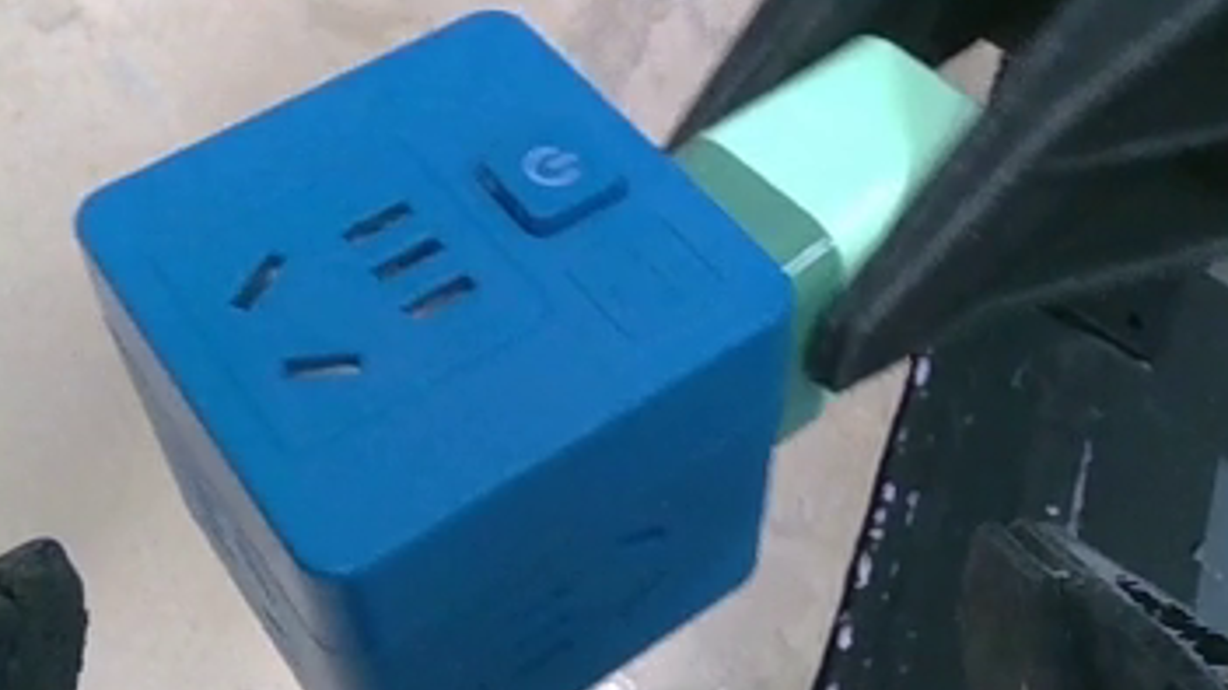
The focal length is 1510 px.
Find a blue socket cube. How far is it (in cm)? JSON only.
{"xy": [442, 306], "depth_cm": 15.1}
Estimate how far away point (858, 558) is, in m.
0.425
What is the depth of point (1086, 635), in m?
0.118
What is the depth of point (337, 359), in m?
0.147
